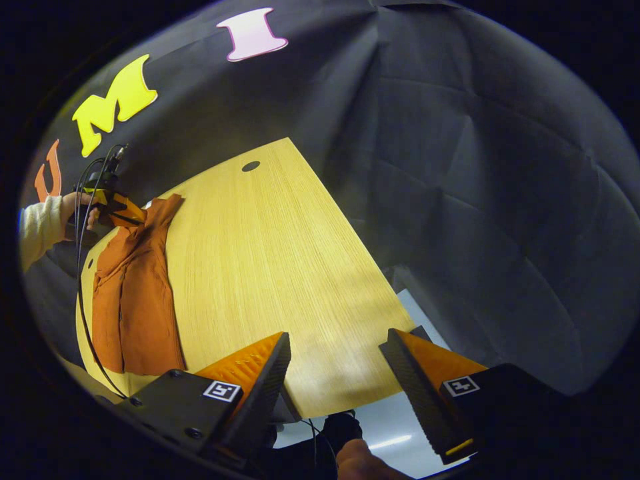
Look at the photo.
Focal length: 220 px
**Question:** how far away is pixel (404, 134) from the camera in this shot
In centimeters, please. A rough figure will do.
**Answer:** Around 56 centimeters

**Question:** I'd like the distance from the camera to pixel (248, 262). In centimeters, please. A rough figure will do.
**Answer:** Around 33 centimeters

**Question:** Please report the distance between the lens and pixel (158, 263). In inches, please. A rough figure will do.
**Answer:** Around 14 inches

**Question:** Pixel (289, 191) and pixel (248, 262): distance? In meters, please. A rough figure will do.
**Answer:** Around 0.19 meters

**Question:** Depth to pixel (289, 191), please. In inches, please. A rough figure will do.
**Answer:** Around 17 inches

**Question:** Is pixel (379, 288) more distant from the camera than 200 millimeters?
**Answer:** Yes

